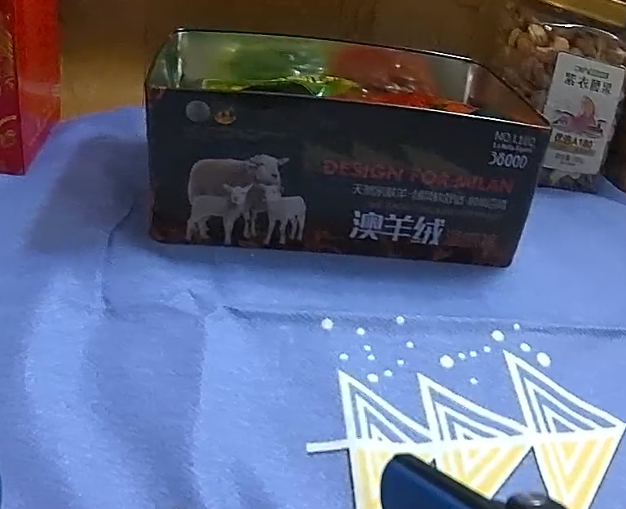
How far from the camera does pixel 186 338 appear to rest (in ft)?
0.79

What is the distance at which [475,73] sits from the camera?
38.6 centimetres

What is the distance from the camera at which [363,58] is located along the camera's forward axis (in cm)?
38.7

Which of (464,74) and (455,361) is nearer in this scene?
(455,361)

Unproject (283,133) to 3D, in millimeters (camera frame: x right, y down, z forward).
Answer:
(-13, -55, 274)

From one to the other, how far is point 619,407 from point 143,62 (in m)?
0.40

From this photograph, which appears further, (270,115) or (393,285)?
(393,285)

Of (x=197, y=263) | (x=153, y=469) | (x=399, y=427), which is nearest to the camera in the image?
(x=153, y=469)

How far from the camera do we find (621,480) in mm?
218

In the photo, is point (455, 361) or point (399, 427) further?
point (455, 361)

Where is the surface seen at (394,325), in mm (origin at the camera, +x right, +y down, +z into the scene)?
(37, 31, 269)

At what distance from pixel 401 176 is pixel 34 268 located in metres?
0.18

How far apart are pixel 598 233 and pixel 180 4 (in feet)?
1.11

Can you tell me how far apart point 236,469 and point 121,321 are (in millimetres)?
86

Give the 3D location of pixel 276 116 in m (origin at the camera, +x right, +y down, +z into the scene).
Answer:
(-0.015, -0.063, 0.270)

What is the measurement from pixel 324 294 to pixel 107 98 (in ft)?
0.85

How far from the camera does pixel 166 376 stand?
0.23 m

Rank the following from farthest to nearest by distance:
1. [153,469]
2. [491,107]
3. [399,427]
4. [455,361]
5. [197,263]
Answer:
[491,107] > [197,263] > [455,361] > [399,427] > [153,469]

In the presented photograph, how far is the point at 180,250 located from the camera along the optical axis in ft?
0.96

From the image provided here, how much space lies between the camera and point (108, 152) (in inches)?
14.45

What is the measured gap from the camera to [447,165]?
29.0cm

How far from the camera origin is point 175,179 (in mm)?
281

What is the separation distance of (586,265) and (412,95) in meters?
0.16
